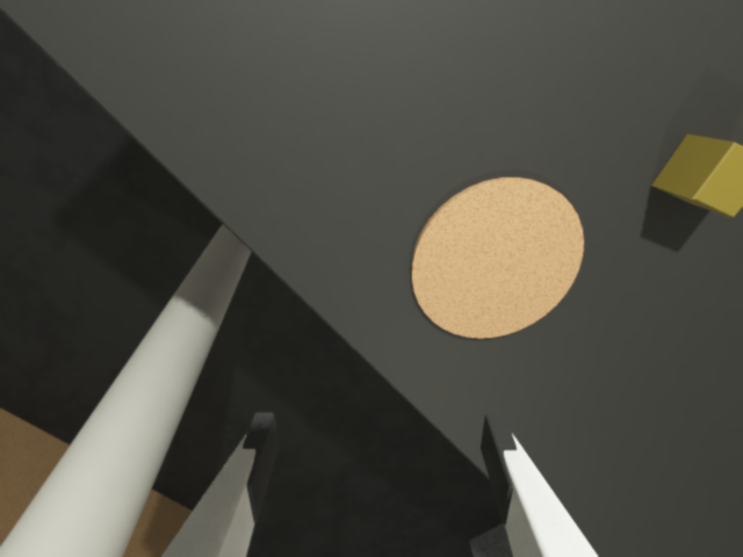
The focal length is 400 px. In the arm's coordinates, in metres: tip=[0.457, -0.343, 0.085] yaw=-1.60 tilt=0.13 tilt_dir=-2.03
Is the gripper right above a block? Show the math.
Block: pixel (706, 174)
Going straight down, the gripper lands at: (354, 263)
Gap right in the image ≈ 0.173 m
Gap up in the image ≈ 0.051 m
Image right, in the arm's axes = (cos(yaw), sin(yaw)) = (cos(-1.60), sin(-1.60)) = (-0.029, -1.000)
Image up, in the arm's axes = (-sin(yaw), cos(yaw)) = (1.000, -0.029)
Move = gap right * image right + gap up * image up = 0.173 * (-0.029, -1.000) + 0.051 * (1.000, -0.029) = (0.046, -0.174) m
New position = tip + move = (0.457, -0.343) + (0.046, -0.174) = (0.503, -0.517) m
Distance to move = sqrt(0.046^2 + (-0.174)^2) = 0.180 m
Lined up (within 0.02 m)? 0.180 >= 0.02, so no
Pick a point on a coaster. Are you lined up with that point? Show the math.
Coaster: pixel (497, 257)
Going straight down, the gripper lands at: (354, 263)
Gap right in the image ≈ 0.083 m
Gap up in the image ≈ 0.001 m
Image right, in the arm's axes = (cos(yaw), sin(yaw)) = (cos(-1.60), sin(-1.60)) = (-0.029, -1.000)
Image up, in the arm's axes = (-sin(yaw), cos(yaw)) = (1.000, -0.029)
Move = gap right * image right + gap up * image up = 0.083 * (-0.029, -1.000) + 0.001 * (1.000, -0.029) = (-0.001, -0.083) m
New position = tip + move = (0.457, -0.343) + (-0.001, -0.083) = (0.456, -0.426) m
Distance to move = sqrt((-0.001)^2 + (-0.083)^2) = 0.083 m
Lined up (within 0.02 m)? 0.083 >= 0.02, so no
